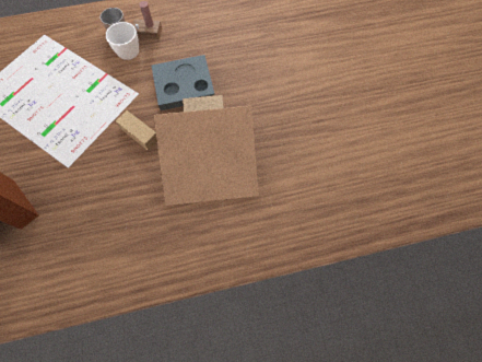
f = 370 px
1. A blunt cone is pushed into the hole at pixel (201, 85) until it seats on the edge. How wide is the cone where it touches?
1.2 inches.
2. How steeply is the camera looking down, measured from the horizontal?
70 degrees.
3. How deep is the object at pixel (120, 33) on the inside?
2.2 inches.
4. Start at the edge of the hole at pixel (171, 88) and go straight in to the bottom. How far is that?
0.5 inches.
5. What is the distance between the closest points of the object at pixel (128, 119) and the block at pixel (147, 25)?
8.4 inches.
